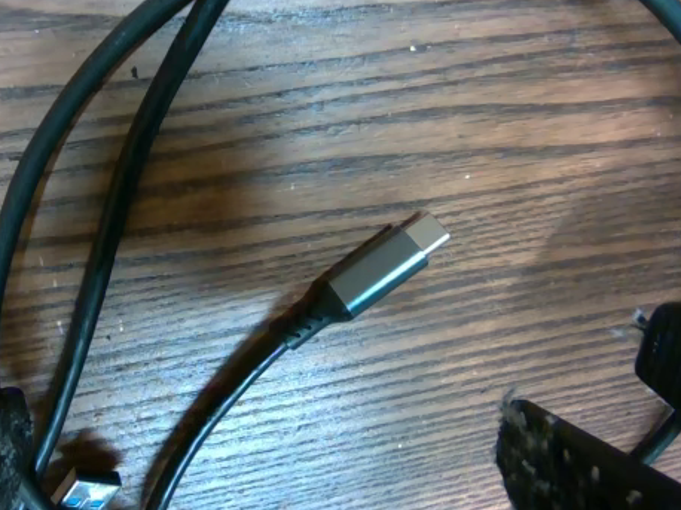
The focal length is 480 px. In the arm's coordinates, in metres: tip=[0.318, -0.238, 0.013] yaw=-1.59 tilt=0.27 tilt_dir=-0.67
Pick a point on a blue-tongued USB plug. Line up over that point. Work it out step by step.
Blue-tongued USB plug: at (86, 492)
Spot straight below the gripper: (253, 374)
Gap right in the picture ≈ -0.039 m
Gap up in the picture ≈ -0.026 m
Picture right, in the arm's axes = (cos(yaw), sin(yaw)) = (cos(-1.59), sin(-1.59)) = (-0.019, -1.000)
Picture up, in the arm's axes = (-sin(yaw), cos(yaw)) = (1.000, -0.019)
Move = gap right * picture right + gap up * picture up = -0.039 * (-0.019, -1.000) + (-0.026) * (1.000, -0.019) = (-0.025, 0.039) m
Goal = tip + move = (0.318, -0.238) + (-0.025, 0.039) = (0.293, -0.199) m
Length of the move = sqrt((-0.025)^2 + 0.039^2) = 0.046 m
Lined up to begin with (within 0.02 m)? 0.046 >= 0.02, so no
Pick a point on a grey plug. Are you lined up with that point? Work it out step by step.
Grey plug: at (388, 263)
Spot straight below the gripper: (253, 374)
Gap right in the picture ≈ 0.028 m
Gap up in the picture ≈ 0.028 m
Picture right, in the arm's axes = (cos(yaw), sin(yaw)) = (cos(-1.59), sin(-1.59)) = (-0.019, -1.000)
Picture up, in the arm's axes = (-sin(yaw), cos(yaw)) = (1.000, -0.019)
Move = gap right * picture right + gap up * picture up = 0.028 * (-0.019, -1.000) + 0.028 * (1.000, -0.019) = (0.027, -0.029) m
Goal = tip + move = (0.318, -0.238) + (0.027, -0.029) = (0.345, -0.267) m
Length of the move = sqrt(0.027^2 + (-0.029)^2) = 0.040 m
Lined up (within 0.02 m)? 0.040 >= 0.02, so no
